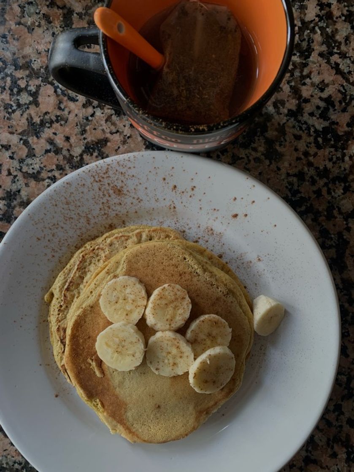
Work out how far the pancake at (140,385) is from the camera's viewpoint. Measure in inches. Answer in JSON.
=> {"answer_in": 20}
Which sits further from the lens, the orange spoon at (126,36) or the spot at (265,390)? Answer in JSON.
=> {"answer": "spot at (265,390)"}
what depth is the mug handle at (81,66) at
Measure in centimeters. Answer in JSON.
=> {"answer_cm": 44}
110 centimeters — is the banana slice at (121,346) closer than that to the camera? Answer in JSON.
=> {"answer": true}
